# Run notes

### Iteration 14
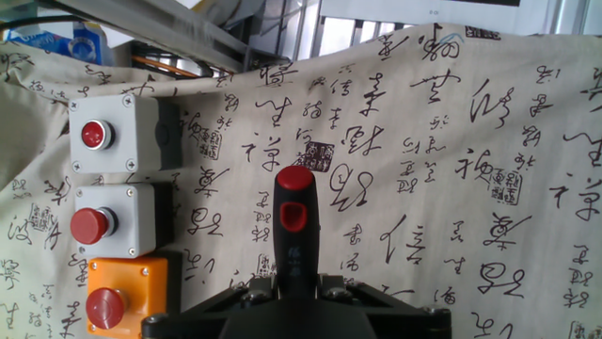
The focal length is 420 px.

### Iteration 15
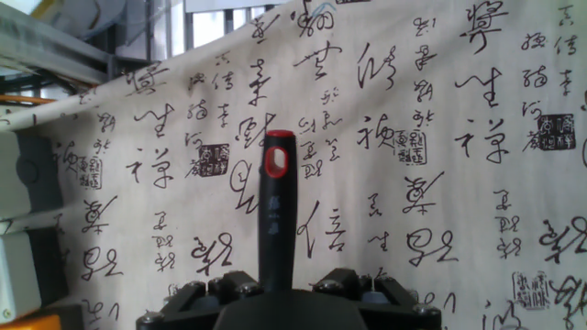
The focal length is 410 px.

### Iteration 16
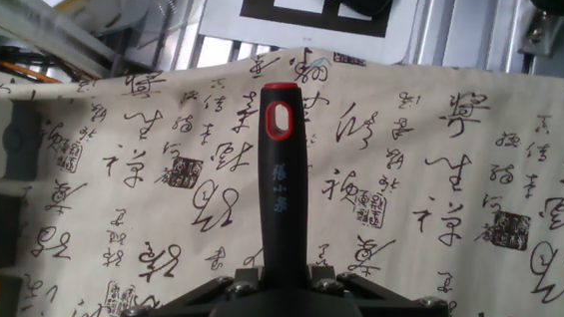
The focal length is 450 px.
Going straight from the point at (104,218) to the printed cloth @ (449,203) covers 32.7 cm.
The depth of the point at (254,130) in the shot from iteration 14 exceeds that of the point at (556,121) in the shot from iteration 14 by 6.2 cm.
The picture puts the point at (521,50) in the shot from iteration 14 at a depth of 39.1 cm.
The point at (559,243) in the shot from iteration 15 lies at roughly 35.2 cm from the camera.
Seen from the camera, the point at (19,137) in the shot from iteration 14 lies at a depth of 50.0 cm.
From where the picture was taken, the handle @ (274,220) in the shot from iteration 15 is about 26.1 cm away.
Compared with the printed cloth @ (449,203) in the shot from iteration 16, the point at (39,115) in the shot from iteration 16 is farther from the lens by 6.7 cm.
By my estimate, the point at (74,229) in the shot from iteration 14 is 40.2 cm from the camera.
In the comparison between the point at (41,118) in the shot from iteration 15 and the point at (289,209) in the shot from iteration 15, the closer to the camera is the point at (289,209) in the shot from iteration 15.
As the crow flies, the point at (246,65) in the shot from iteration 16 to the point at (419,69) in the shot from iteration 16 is 16.5 cm.
